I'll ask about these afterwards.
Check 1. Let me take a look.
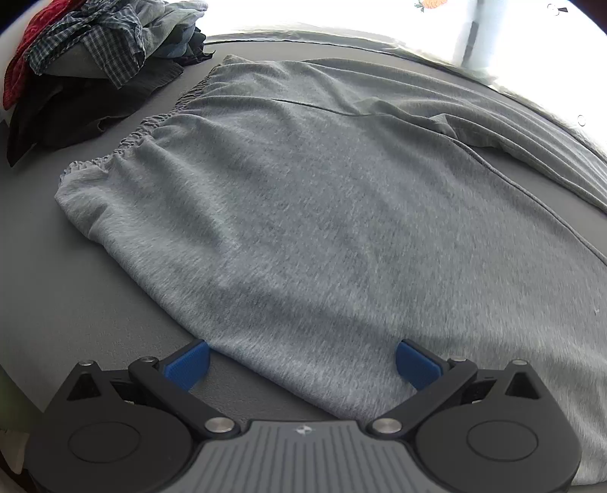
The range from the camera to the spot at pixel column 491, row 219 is 0.20 meters.
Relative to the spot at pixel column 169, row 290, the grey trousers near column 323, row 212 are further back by 0.03 meters.
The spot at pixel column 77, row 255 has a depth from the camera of 0.19 meters.
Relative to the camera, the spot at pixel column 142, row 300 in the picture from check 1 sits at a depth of 0.17 meters.
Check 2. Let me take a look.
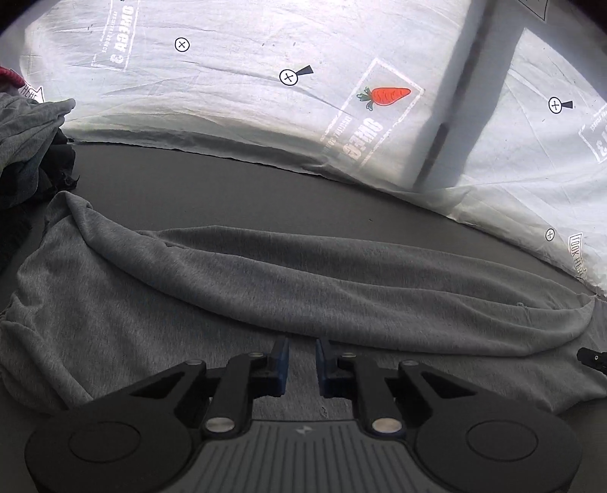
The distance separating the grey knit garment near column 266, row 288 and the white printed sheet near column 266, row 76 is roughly 0.33 meters.
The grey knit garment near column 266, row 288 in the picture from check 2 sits 0.24 meters from the camera.
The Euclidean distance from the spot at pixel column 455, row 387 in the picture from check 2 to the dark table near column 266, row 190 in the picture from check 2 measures 0.35 meters.
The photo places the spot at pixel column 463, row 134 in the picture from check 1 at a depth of 0.25 meters.
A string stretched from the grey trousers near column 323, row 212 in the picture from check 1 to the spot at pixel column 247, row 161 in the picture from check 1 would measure 0.08 meters.
